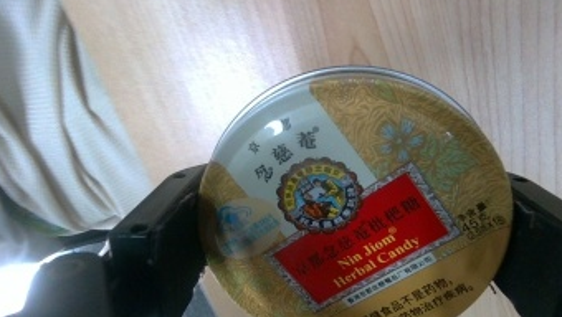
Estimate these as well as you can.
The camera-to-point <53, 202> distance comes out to 0.272 meters.
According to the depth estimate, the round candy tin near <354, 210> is 0.075 meters from the camera.
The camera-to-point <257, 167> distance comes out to 0.076 meters.
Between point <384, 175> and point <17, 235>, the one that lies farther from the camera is point <17, 235>.
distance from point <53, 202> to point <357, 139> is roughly 0.272 meters
